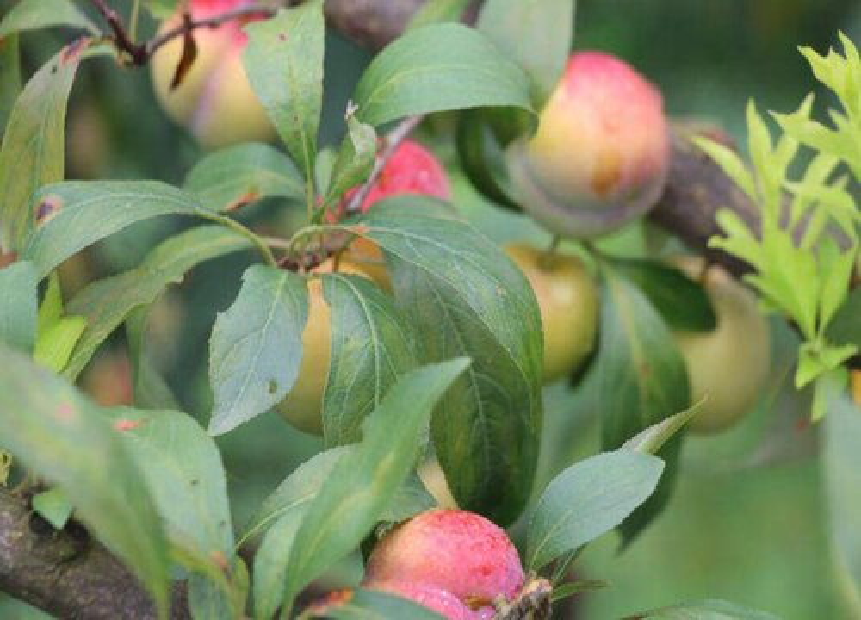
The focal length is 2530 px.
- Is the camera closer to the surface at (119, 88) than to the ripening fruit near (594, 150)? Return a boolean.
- false
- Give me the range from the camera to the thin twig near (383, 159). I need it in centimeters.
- 59.9 centimeters
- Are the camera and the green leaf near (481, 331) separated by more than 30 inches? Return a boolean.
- false
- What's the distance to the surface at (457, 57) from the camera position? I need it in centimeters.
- 54.2 centimeters
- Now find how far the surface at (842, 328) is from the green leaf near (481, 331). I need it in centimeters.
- 8.7 centimeters
